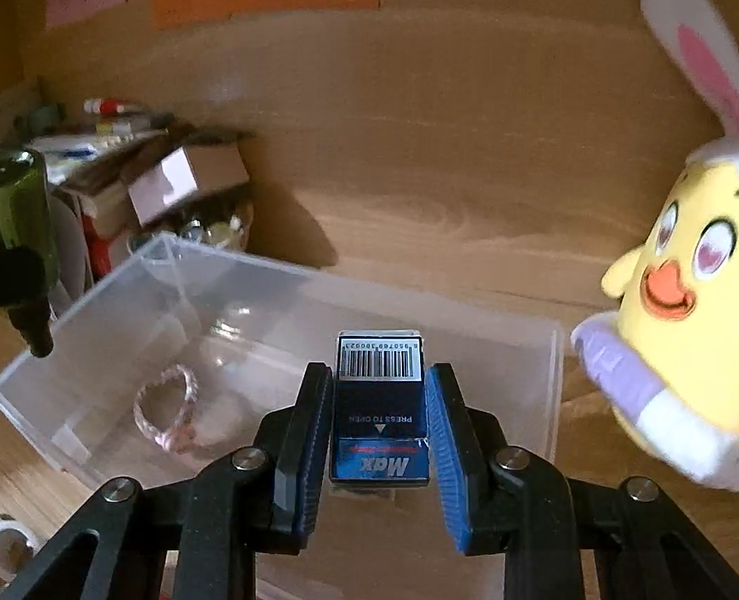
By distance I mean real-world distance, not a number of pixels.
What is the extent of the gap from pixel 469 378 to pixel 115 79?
407mm

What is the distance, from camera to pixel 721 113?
0.553ft

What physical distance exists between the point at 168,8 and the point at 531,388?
38.9cm

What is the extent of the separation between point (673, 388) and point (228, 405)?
9.64 inches

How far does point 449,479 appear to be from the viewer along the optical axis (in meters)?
0.08

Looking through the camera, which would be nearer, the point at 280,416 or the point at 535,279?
the point at 280,416

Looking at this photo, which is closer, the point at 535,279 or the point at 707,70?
the point at 707,70

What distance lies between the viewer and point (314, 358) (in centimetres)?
27.9

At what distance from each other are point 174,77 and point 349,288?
0.25 m

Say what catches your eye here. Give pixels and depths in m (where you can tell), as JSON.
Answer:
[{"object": "blue Max box", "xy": [379, 409], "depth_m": 0.117}, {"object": "clear bin", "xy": [550, 367]}]

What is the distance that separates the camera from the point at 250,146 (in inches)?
12.91

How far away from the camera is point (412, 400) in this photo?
119 millimetres

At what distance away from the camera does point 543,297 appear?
1.057 ft

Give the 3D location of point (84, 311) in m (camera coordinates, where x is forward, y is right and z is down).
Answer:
(0.212, -0.166, 0.010)

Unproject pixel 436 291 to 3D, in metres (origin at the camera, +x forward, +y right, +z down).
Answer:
(0.352, 0.055, -0.007)

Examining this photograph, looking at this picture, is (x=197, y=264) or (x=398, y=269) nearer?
(x=197, y=264)

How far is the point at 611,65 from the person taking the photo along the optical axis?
0.674 ft

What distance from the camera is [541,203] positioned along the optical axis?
0.28 m
